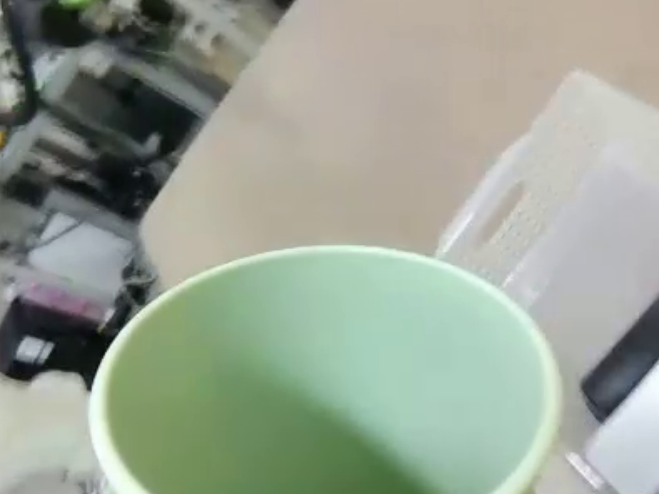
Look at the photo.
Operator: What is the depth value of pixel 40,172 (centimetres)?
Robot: 189.4
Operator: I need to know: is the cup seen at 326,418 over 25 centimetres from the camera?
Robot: no
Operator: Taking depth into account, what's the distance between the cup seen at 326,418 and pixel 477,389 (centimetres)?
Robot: 3.9
